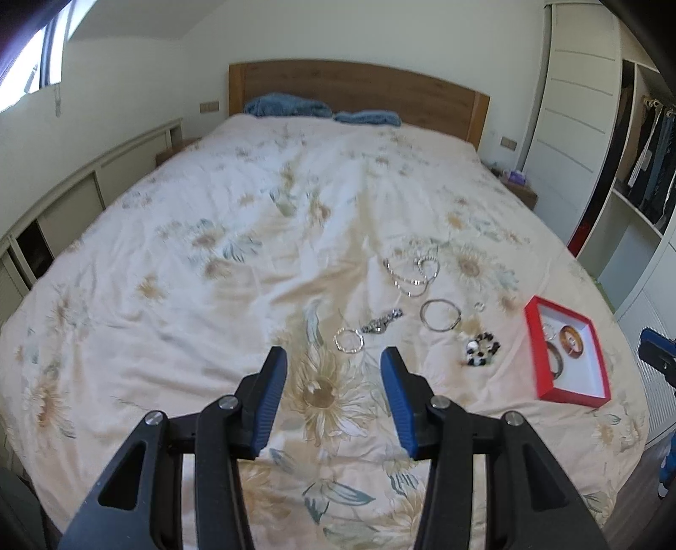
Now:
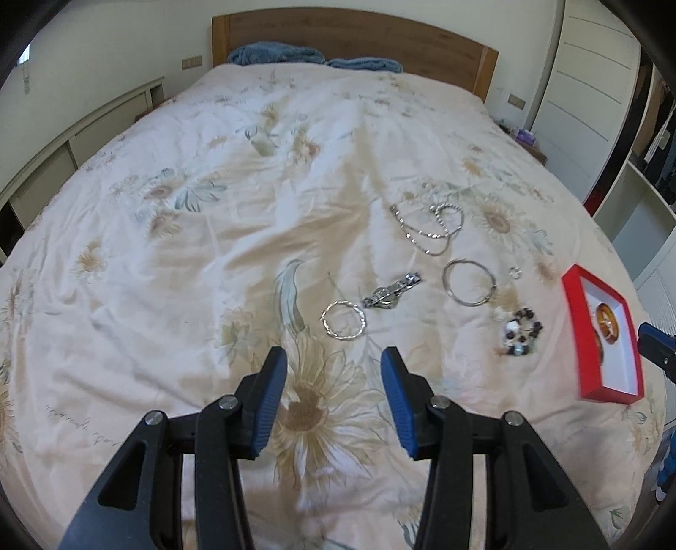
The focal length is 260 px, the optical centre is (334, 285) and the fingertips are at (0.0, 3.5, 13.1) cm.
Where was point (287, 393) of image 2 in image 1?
[312, 383]
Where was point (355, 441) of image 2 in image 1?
[356, 414]
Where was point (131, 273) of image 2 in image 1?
[194, 303]
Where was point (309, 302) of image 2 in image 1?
[326, 327]
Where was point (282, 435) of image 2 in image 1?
[308, 410]
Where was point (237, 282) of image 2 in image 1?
[278, 313]
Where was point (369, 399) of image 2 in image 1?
[365, 388]
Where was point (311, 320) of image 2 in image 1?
[327, 339]
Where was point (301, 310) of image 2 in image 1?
[321, 333]
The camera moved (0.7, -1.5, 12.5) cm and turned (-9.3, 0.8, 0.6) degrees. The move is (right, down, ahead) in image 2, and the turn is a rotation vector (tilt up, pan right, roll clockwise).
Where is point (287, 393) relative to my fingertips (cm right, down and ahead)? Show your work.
In image 1: (312, 383)
Lens distortion: small
Corrected for the turn = (312, 383) rotated by (9.3, -0.8, -0.6) degrees = (310, 338)
Shift in y = 338 - 393 = -55 px
Pixels from centre = 338 - 285 = 53 px
Depth = (focal length · move down - pixels from centre · move ahead) / shift = (260 · (-1.5) - 53 · 12.5) / (-55) = (-390 - 662.5) / (-55) = -1052.5 / (-55) = 19.1 cm
Right of the camera ≈ -3.7 cm
Down from the camera ≈ 8.5 cm
Offset = (right, down, depth) - fingertips = (-3.7, 8.5, 19.1) - (0.0, 3.5, 13.1) = (-3.7, 5.0, 6.0) cm
Between the fingers? no
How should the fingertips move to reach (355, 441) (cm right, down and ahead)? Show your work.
In image 1: (356, 414)
Lens distortion: too large to triangulate
Depth by eye ≈ 17.0 cm
Right of the camera ≈ 1.6 cm
Down from the camera ≈ 11.8 cm
Offset = (right, down, depth) - fingertips = (1.6, 11.8, 17.0) - (0.0, 3.5, 13.1) = (1.6, 8.3, 3.9) cm
Between the fingers? no
